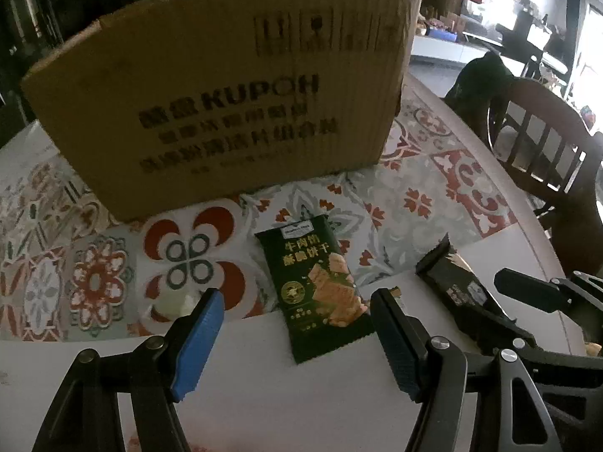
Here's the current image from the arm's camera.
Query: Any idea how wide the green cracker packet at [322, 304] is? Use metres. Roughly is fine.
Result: Approx. 0.05 metres
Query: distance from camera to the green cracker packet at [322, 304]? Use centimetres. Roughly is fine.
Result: Approx. 14 centimetres
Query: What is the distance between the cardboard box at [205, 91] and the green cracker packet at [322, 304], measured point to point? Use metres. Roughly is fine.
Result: Approx. 0.13 metres
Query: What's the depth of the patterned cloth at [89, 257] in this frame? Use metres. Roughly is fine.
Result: Approx. 0.17 metres
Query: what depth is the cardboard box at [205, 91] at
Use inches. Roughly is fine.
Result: Approx. 5 inches
